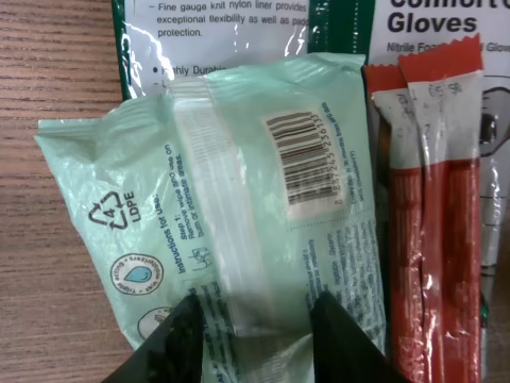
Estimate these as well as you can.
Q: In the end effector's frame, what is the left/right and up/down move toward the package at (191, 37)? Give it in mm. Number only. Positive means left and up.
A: [18, 69]
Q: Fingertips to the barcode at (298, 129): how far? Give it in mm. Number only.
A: 51
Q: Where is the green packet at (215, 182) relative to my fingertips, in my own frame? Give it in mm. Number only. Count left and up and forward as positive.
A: [10, 38, 4]
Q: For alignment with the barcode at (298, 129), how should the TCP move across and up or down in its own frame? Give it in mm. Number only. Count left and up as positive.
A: [-10, 48]
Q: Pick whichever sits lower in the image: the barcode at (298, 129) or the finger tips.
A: the finger tips
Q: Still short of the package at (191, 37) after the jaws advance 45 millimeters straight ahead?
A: no
